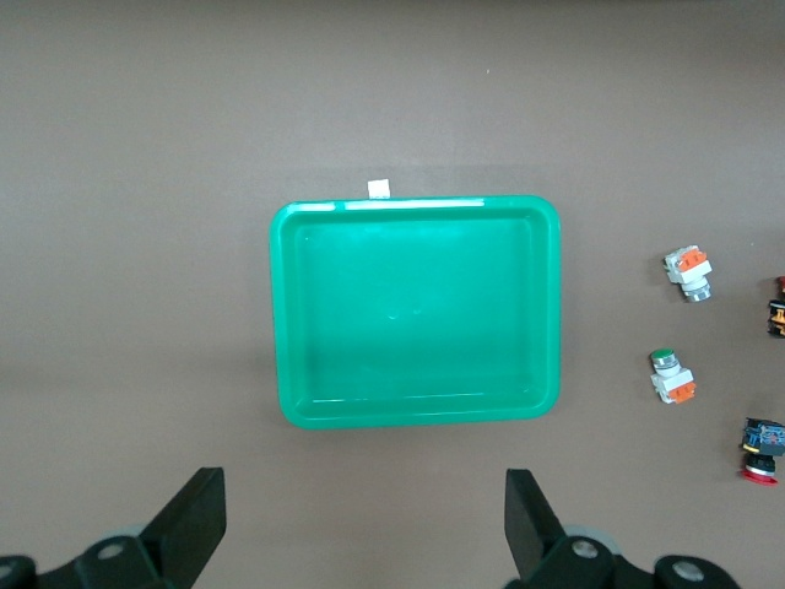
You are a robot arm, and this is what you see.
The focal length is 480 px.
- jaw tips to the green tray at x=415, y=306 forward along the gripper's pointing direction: 41.6 centimetres
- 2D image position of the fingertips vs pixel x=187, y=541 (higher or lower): higher
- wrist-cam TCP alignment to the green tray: 3.2 centimetres right, then 1.8 centimetres up
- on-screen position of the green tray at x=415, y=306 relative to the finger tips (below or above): above
